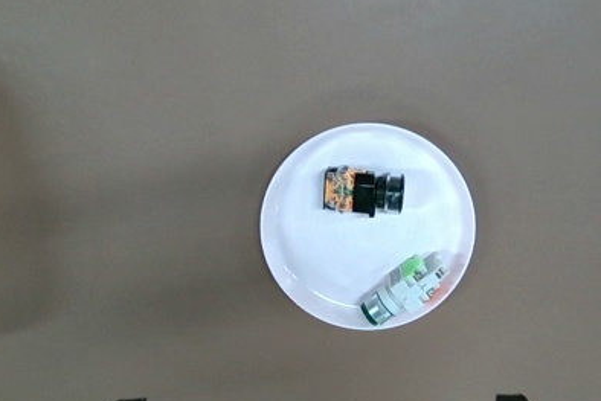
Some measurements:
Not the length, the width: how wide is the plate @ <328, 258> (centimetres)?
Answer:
18.5cm.
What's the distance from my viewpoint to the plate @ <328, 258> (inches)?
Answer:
20.8in.
